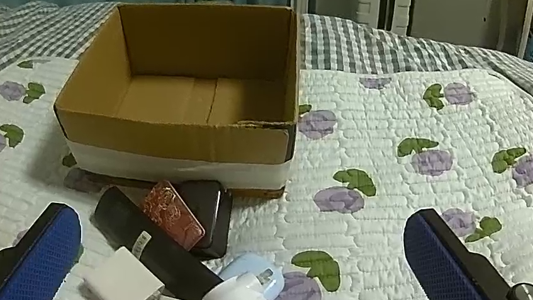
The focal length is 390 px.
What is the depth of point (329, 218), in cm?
34.6
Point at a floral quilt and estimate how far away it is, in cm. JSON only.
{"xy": [465, 150], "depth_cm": 38.8}
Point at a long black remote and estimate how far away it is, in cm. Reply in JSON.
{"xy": [150, 249], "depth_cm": 30.2}
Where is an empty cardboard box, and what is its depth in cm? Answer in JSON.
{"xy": [183, 111], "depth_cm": 47.1}
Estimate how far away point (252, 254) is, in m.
0.306
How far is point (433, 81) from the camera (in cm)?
48.2
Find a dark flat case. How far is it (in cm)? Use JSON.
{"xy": [214, 212], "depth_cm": 33.6}
